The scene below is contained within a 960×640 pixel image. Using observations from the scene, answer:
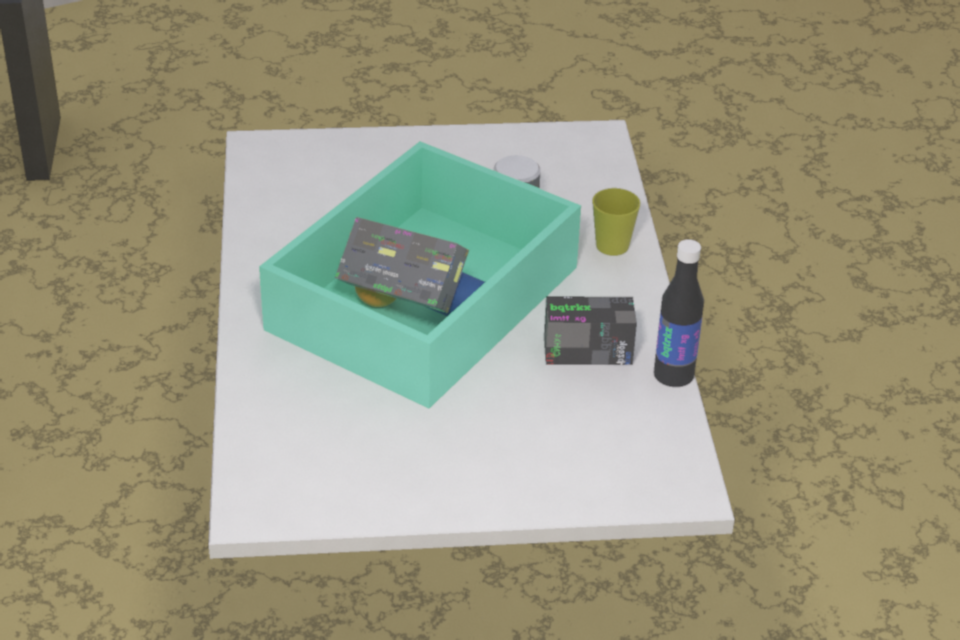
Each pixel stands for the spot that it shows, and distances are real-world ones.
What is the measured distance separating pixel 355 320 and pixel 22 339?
143.2cm

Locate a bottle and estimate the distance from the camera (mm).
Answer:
[680, 321], 2448 mm

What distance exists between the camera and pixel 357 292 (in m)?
2.621

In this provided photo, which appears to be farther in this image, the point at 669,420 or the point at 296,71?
the point at 296,71

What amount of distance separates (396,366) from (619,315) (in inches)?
13.00

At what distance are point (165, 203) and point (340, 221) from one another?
1501 millimetres

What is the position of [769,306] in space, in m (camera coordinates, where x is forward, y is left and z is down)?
(3.809, -0.627, -0.029)

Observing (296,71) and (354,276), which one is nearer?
(354,276)

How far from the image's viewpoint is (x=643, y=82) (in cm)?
450.8

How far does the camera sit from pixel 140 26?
183.77 inches

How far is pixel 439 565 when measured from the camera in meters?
3.204

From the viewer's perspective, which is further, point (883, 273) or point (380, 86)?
point (380, 86)

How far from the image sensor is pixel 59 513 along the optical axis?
3283 millimetres

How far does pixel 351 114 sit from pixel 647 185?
769 mm

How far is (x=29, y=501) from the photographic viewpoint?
10.843 feet

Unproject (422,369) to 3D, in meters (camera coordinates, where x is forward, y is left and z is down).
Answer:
(2.440, 0.080, 0.069)

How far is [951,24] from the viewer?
477.5 centimetres

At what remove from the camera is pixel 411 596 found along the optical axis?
10.316ft
